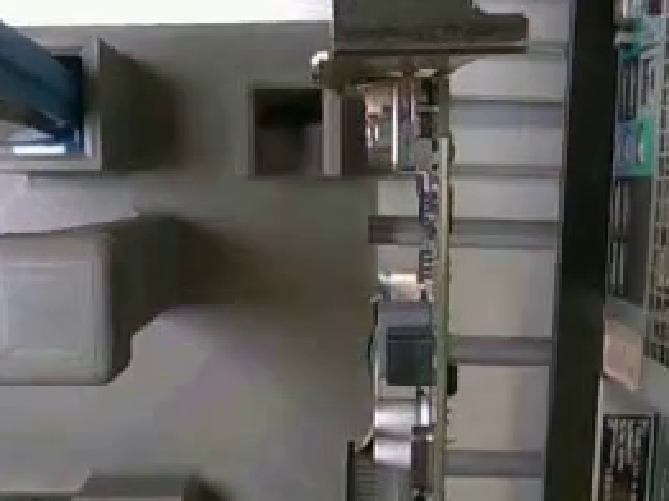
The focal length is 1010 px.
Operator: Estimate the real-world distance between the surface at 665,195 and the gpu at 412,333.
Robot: About 14.9 cm
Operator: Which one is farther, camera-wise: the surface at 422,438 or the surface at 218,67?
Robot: The surface at 218,67
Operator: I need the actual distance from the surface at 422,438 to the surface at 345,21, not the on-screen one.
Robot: About 5.9 cm
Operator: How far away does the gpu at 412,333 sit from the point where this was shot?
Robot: About 14.8 cm
